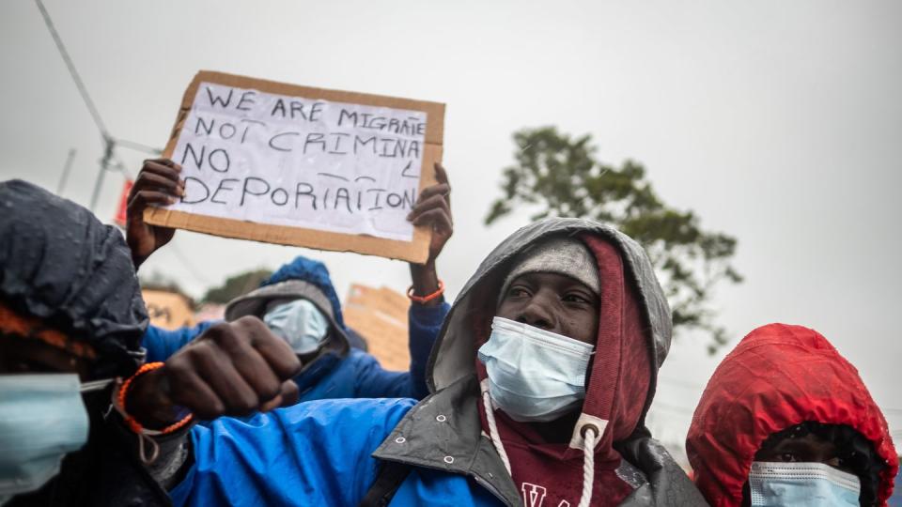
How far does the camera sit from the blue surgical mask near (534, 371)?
68.7 cm from the camera.
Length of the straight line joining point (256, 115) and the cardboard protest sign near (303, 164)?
Looks like 11.0 cm.
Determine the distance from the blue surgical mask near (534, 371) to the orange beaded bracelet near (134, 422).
Roughly 41.8 cm in a straight line.
